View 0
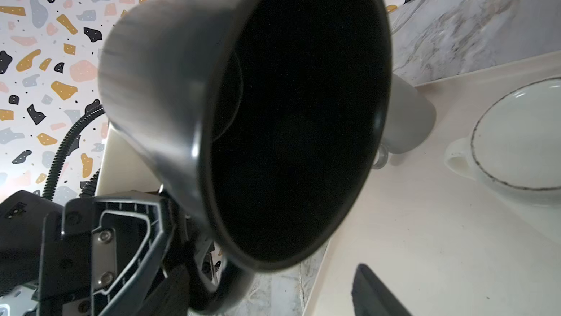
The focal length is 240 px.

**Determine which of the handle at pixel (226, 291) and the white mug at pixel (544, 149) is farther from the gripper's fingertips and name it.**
white mug

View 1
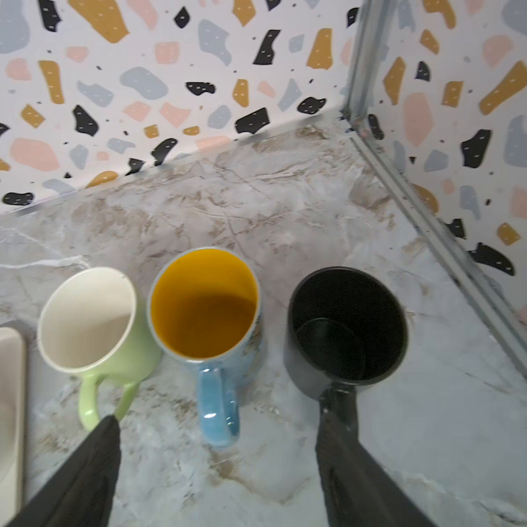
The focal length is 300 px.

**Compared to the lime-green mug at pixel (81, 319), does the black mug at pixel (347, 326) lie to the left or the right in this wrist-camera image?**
right

